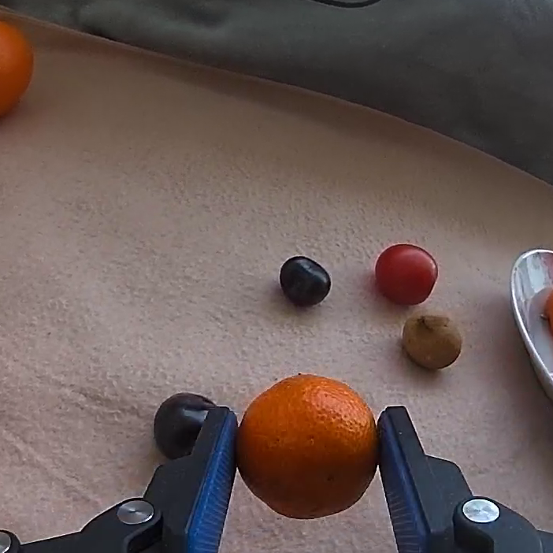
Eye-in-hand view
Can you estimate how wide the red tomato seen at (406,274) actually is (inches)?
1.3 in
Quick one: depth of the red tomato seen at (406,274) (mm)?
247 mm
